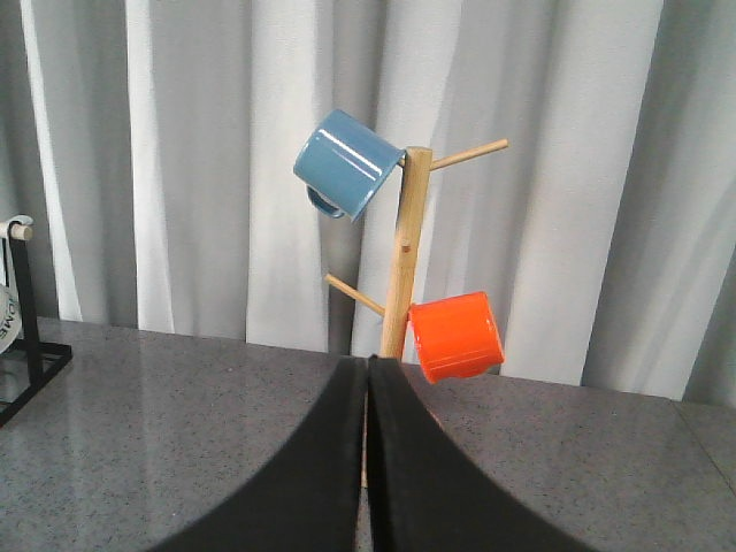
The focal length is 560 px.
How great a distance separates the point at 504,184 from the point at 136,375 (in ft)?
1.491

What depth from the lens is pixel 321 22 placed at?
0.557 metres

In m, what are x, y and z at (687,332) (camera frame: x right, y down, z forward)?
(0.368, 0.080, 0.651)

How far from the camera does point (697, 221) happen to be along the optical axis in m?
0.592

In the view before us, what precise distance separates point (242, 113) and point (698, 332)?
0.576 metres

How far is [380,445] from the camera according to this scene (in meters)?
0.089

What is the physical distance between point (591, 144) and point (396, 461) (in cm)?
56.1

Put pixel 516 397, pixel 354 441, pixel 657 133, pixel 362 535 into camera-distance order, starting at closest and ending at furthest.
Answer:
pixel 354 441 < pixel 362 535 < pixel 657 133 < pixel 516 397

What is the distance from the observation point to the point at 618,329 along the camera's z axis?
671 mm

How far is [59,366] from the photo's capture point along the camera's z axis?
614mm

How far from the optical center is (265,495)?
71 mm

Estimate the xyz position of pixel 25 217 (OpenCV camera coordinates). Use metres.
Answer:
(-0.316, -0.042, 0.533)

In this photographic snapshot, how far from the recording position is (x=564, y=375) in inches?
26.91

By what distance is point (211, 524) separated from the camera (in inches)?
2.54

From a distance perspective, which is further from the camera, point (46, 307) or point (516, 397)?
point (46, 307)

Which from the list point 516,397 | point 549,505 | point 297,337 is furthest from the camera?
point 297,337

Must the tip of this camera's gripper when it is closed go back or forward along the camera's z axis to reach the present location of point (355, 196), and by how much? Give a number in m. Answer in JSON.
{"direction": "forward", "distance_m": 0.332}

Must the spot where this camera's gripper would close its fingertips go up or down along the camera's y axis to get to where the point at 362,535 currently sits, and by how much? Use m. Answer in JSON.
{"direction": "down", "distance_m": 0.179}

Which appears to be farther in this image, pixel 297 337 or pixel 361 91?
pixel 297 337

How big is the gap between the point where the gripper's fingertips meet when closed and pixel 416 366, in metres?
0.589

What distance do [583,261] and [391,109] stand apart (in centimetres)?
26.5

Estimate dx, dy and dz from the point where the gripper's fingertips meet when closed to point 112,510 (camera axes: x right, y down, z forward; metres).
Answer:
(-0.203, 0.165, 0.338)

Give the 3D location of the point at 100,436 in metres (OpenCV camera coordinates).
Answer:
(-0.245, 0.161, 0.530)

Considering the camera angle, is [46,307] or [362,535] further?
[46,307]

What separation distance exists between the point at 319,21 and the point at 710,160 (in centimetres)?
41.3

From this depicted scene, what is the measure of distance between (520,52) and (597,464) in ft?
1.372

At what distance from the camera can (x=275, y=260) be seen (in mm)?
673
